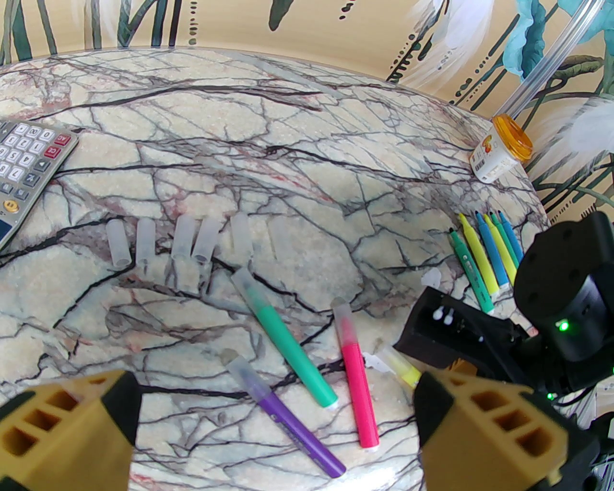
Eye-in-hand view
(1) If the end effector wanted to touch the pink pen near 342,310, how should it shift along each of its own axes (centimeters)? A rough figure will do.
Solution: 6 centimeters right / 9 centimeters down / 14 centimeters forward
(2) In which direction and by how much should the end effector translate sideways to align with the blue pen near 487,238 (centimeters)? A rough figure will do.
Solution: 31 centimeters right
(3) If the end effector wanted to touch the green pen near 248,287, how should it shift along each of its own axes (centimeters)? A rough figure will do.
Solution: 1 centimeter left / 6 centimeters down / 14 centimeters forward
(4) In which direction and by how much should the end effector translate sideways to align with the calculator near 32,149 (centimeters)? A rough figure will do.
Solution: 22 centimeters left
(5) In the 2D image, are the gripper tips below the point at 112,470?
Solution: No
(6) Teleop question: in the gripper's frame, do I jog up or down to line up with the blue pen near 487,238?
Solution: Down
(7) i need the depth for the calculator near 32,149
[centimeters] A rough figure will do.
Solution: 23 centimeters
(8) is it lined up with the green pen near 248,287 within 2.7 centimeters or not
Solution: No
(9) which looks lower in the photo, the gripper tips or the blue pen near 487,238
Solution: The gripper tips
